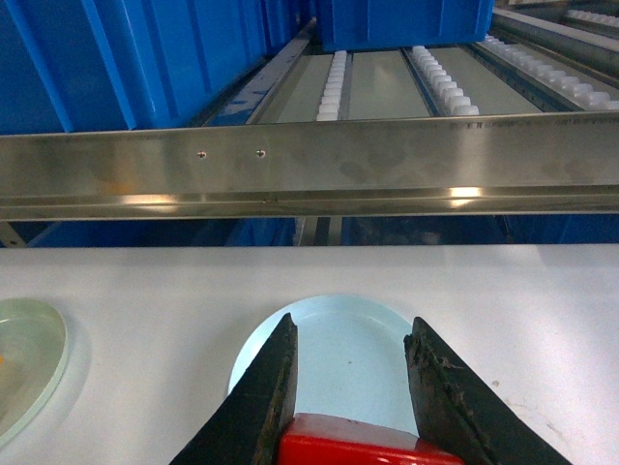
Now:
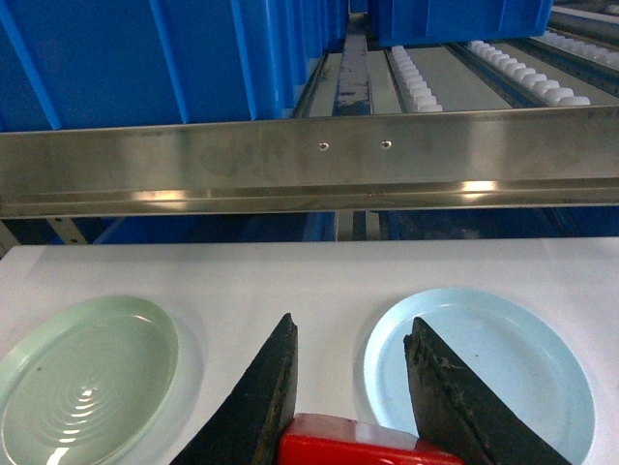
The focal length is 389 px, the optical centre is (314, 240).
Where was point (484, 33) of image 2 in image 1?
[427, 38]
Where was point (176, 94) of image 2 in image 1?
[50, 103]
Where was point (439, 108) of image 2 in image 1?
[333, 117]
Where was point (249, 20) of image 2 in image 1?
[112, 32]
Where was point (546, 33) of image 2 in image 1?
[488, 39]
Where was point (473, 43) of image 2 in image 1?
[414, 48]
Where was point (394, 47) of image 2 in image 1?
[336, 52]
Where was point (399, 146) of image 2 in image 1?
[274, 155]
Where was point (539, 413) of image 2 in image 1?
[396, 418]
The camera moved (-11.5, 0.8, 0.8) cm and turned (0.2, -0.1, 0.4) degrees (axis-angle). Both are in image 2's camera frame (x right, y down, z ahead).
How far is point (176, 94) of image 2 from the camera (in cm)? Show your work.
Same point in image 1: (50, 103)
Lens distortion: small
Corrected for the turn = (50, 103) rotated by (-0.2, 0.1, -0.4) degrees = (50, 107)
Shift in x = 50 - 176 = -126 px
Pixels from centre = 50 - 314 = -264 px
Depth = (focal length * move right - pixels from centre * move ahead) / shift = (389 * (-11.5) - (-264) * 0.8) / (-126) = (-4473.5 - (-211.2)) / (-126) = -4262.3 / (-126) = 33.8 cm
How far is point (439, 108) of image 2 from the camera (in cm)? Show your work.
Same point in image 1: (333, 117)
Lens distortion: small
Corrected for the turn = (333, 117) rotated by (-0.2, 0.1, -0.4) degrees = (333, 118)
Shift in x = 333 - 439 = -106 px
Pixels from centre = 333 - 314 = 19 px
Depth = (focal length * move right - pixels from centre * move ahead) / shift = (389 * (-11.5) - 19 * 0.8) / (-106) = (-4473.5 - 15.2) / (-106) = -4488.7 / (-106) = 42.3 cm
